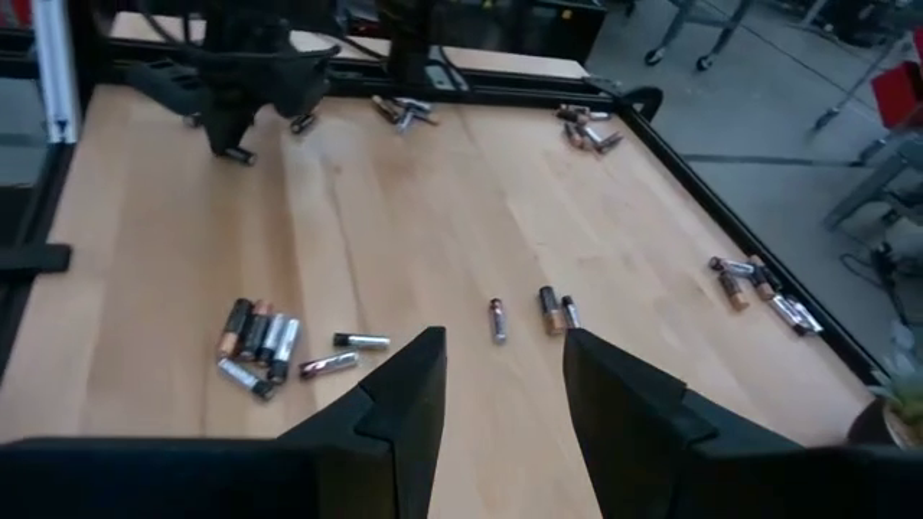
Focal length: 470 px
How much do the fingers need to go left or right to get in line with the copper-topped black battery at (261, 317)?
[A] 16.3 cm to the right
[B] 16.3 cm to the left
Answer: [B] 16.3 cm to the left
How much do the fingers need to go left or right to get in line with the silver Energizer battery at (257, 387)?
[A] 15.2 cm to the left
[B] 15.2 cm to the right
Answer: [A] 15.2 cm to the left
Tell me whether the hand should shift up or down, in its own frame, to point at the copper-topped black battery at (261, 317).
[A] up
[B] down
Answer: [B] down
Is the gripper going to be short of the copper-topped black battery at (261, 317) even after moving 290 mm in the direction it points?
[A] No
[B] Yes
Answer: [A] No
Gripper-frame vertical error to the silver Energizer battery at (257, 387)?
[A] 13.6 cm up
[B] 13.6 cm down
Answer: [B] 13.6 cm down
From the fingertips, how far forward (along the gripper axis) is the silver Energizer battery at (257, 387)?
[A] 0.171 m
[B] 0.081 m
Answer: [A] 0.171 m
